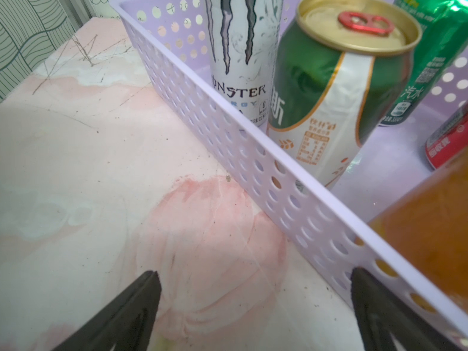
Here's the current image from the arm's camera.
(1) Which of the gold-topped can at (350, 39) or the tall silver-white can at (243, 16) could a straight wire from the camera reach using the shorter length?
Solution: The gold-topped can
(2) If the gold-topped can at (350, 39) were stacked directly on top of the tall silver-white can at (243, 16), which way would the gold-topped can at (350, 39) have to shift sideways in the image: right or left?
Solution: Left
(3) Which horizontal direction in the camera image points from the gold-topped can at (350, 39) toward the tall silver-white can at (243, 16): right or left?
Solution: Left
